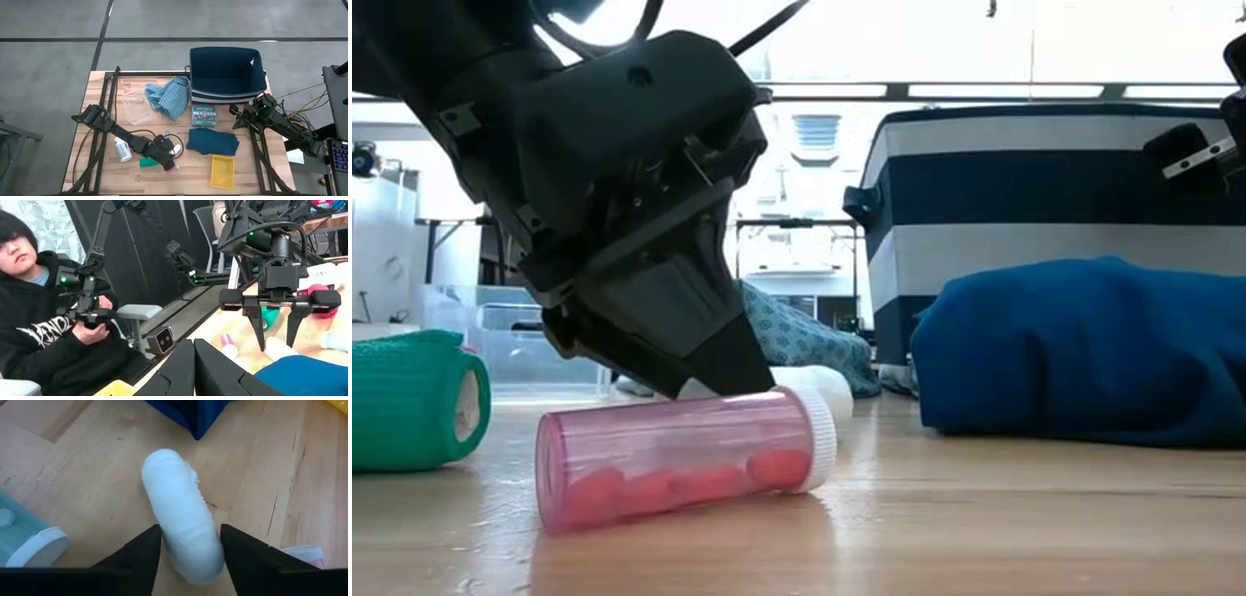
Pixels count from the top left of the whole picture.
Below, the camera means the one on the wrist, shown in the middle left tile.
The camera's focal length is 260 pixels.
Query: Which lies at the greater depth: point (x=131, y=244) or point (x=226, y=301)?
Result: point (x=131, y=244)
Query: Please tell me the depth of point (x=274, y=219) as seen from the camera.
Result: around 44.3 cm
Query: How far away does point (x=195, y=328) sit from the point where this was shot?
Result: around 62.3 cm
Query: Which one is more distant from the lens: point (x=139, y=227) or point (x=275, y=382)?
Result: point (x=139, y=227)
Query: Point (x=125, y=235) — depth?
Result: around 300.9 cm
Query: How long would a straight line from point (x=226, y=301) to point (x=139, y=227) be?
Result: around 290.5 cm
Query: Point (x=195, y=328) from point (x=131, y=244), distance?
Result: around 260.8 cm
